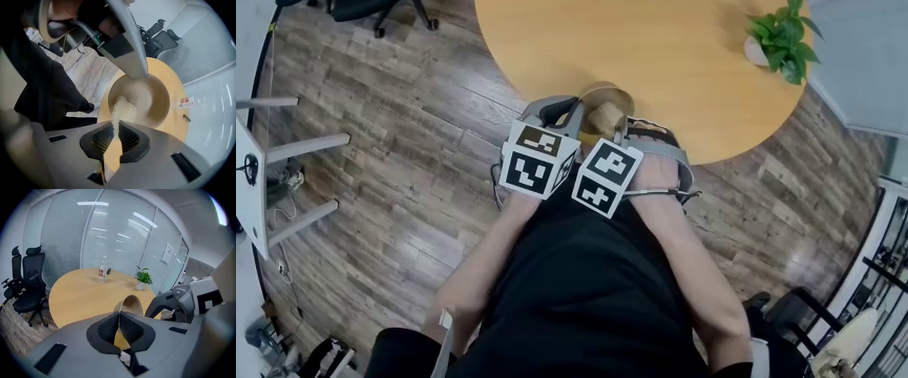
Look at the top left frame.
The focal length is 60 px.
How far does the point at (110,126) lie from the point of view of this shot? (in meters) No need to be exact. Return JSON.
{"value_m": 0.09}
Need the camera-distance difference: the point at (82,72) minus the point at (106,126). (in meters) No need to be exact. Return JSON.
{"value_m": 0.81}
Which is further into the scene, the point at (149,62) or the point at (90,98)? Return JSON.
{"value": "point at (90,98)"}
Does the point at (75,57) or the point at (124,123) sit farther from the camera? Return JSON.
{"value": "point at (75,57)"}
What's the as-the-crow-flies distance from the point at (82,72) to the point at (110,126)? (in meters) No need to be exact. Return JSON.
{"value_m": 1.11}
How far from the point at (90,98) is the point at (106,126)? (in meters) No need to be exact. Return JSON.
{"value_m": 0.85}
